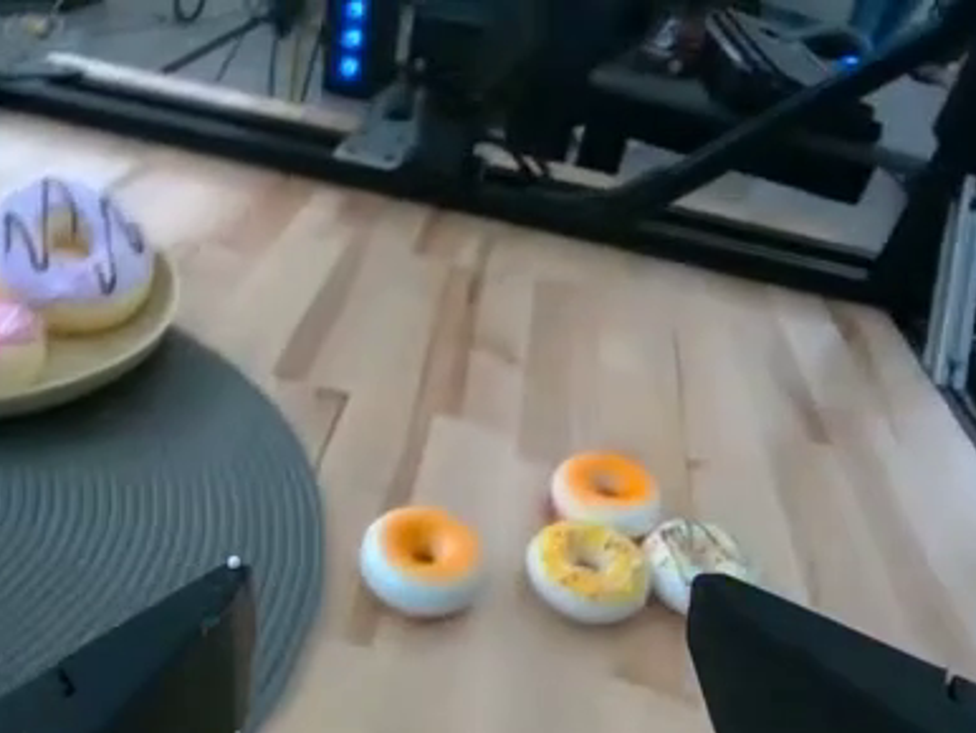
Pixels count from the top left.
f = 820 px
<question>Based on this wrist cam shot, is the tiny orange donut near (608,491) left of where the TCP is now? Yes or no?</question>
<answer>no</answer>
<question>Ignoring left-right and up-down, how far ahead of the fingers along the gripper's axis is the tiny orange donut near (608,491)? Answer in a sentence.</question>
<answer>The along-axis distance from the fingertips to the tiny orange donut near (608,491) works out to 0.24 m.</answer>
